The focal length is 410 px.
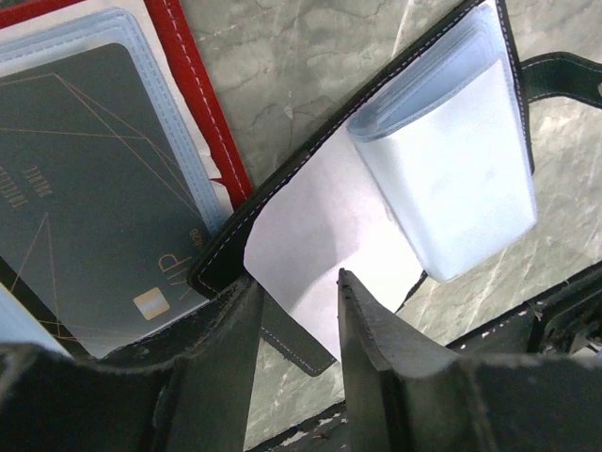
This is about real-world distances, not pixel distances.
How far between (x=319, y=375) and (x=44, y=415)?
0.18m

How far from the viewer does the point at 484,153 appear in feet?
0.50

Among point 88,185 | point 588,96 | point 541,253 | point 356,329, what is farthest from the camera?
point 541,253

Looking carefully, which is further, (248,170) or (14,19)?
(248,170)

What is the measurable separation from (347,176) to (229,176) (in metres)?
0.04

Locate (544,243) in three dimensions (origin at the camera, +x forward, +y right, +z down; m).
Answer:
(0.257, 0.158, 0.011)

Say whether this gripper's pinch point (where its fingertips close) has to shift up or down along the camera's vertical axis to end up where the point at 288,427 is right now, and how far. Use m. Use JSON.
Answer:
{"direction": "down", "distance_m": 0.088}

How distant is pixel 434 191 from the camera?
157 millimetres

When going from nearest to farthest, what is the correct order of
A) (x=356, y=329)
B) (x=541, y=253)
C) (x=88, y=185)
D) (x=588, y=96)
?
1. (x=356, y=329)
2. (x=88, y=185)
3. (x=588, y=96)
4. (x=541, y=253)

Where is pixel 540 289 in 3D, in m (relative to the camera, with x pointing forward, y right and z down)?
(0.282, 0.171, 0.045)

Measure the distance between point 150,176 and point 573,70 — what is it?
168 millimetres

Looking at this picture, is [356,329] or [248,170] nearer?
[356,329]

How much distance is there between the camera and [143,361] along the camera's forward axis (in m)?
0.07

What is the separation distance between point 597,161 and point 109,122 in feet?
0.90

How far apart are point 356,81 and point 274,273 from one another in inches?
2.94

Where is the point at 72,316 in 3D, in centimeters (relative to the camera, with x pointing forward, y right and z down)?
(12.4, -6.9, 2.7)

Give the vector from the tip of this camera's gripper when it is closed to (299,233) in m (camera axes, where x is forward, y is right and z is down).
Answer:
(-0.003, 0.000, -0.016)

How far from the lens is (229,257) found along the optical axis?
136mm

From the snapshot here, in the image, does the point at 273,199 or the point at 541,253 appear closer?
the point at 273,199

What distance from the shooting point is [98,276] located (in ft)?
0.40

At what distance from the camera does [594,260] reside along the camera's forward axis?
30.5 centimetres

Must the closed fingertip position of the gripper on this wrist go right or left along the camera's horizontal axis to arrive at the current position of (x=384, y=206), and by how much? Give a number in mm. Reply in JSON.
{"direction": "right", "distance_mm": 35}

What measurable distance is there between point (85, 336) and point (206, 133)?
7.4cm

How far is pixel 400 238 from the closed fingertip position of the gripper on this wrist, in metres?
0.06

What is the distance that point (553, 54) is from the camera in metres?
0.17

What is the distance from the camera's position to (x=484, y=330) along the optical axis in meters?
0.27

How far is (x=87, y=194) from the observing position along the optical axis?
110 millimetres
